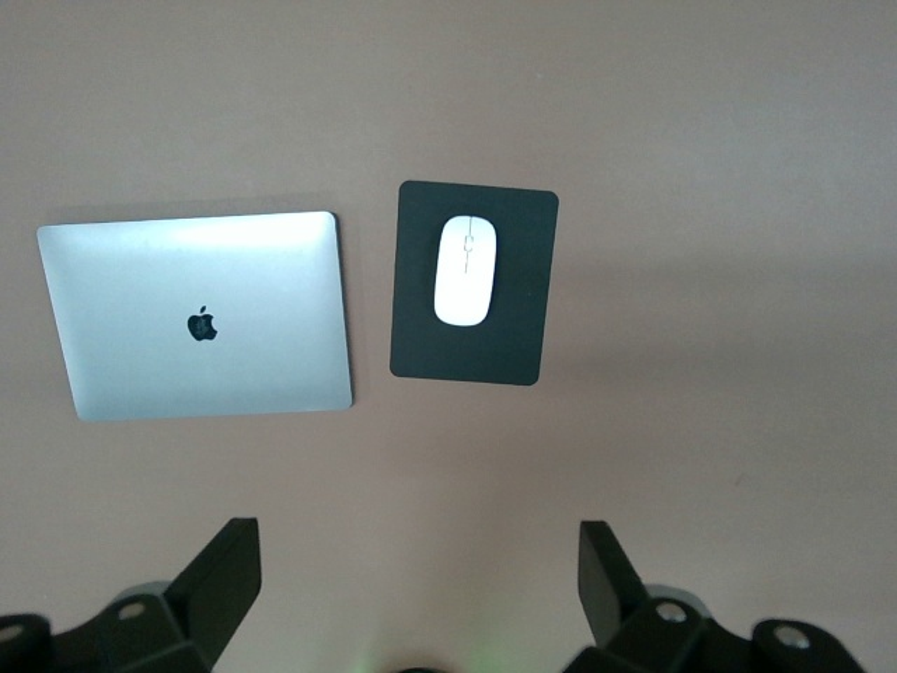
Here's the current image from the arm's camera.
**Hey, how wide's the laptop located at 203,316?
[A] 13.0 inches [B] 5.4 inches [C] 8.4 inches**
C

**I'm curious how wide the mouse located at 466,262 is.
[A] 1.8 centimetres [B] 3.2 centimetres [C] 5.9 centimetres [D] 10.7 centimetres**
C

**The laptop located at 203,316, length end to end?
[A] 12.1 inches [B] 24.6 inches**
A

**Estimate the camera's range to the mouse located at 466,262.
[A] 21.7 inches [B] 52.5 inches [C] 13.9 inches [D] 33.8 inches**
A

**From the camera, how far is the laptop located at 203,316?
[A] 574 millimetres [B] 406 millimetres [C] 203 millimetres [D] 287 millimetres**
A

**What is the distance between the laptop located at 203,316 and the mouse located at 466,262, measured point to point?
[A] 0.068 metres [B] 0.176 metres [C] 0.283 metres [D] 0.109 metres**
C

